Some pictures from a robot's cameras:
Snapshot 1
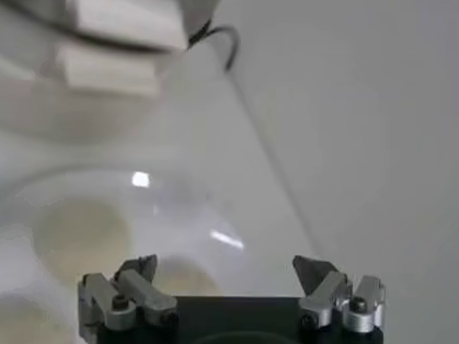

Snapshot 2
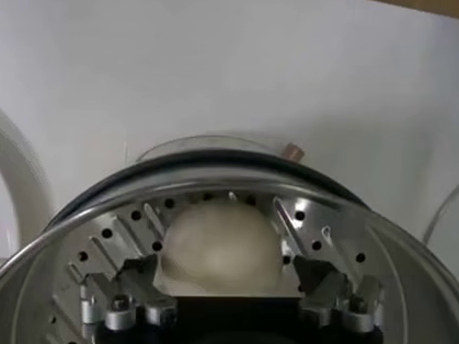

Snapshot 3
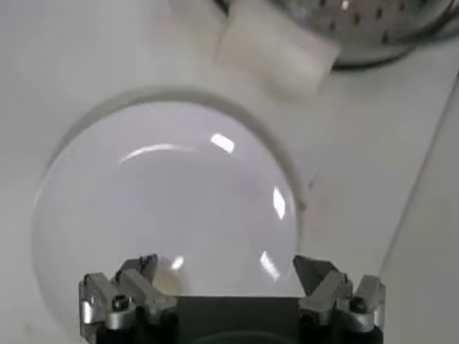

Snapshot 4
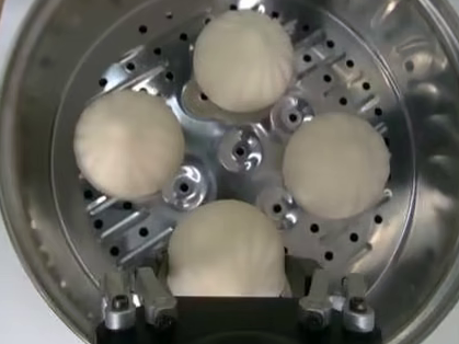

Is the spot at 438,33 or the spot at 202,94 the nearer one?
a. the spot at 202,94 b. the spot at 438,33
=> b
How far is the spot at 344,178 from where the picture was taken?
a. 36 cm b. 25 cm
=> b
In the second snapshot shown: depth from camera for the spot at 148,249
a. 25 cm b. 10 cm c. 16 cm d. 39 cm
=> a
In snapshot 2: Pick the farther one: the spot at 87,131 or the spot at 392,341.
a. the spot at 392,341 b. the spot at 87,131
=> b
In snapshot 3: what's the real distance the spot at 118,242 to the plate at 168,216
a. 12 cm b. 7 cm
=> b
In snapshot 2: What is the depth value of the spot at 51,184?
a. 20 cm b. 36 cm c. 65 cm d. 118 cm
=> b
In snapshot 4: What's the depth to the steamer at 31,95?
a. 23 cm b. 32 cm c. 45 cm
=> a
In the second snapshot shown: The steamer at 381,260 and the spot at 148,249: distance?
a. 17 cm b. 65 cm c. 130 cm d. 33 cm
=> a
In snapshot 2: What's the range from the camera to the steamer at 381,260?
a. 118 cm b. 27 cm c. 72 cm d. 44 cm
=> b
